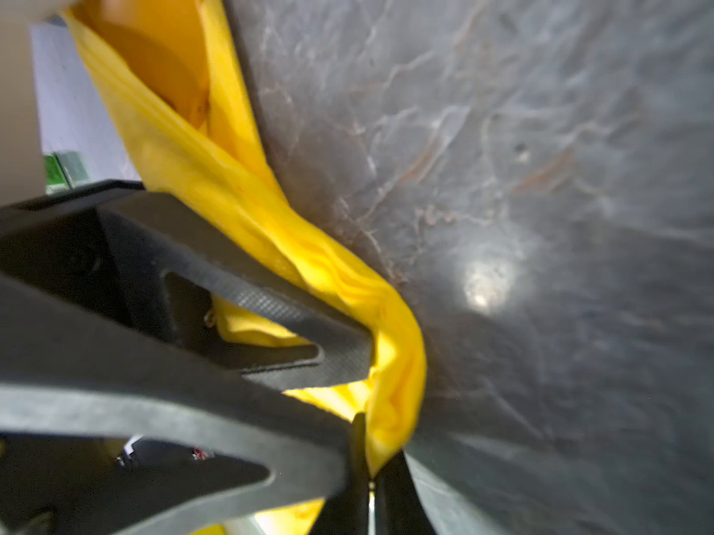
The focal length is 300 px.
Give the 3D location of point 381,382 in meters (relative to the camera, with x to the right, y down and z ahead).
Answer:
(0.006, 0.027, 0.077)

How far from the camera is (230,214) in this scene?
8.3cm

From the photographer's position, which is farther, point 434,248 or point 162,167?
point 162,167

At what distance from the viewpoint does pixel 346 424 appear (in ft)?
0.212

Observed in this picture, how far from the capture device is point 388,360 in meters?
0.075

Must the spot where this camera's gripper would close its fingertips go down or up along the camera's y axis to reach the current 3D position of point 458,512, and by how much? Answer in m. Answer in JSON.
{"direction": "down", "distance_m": 0.019}

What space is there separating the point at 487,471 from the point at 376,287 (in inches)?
1.98

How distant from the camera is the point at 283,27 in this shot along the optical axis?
0.065m

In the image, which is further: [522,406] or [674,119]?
[522,406]

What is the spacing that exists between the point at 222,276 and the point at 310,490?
0.050 m

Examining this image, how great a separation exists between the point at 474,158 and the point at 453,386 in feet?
0.161

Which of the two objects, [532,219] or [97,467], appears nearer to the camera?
[532,219]

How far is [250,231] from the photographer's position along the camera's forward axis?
83 mm

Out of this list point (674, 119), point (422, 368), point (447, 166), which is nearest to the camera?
point (674, 119)

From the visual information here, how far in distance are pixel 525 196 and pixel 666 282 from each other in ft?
0.068

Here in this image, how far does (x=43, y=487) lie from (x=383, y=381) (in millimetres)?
75

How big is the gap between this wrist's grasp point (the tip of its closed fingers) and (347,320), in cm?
3.9

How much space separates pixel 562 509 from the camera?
2.47 inches

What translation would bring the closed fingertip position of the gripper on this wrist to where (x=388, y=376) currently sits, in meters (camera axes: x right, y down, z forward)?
(0.004, -0.022, -0.021)

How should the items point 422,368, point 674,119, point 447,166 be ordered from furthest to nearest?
point 422,368 → point 447,166 → point 674,119

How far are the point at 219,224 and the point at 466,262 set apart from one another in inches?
2.62

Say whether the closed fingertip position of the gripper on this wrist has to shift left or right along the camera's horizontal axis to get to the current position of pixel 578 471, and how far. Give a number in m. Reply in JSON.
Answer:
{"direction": "right", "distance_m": 0.039}

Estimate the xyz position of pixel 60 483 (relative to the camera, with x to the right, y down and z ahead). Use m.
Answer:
(-0.064, 0.044, 0.069)

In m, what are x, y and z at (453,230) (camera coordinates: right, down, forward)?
(0.019, -0.007, 0.056)

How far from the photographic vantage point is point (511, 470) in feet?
0.225

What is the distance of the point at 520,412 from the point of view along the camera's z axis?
0.061 m

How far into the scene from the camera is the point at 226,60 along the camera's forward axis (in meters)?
0.076
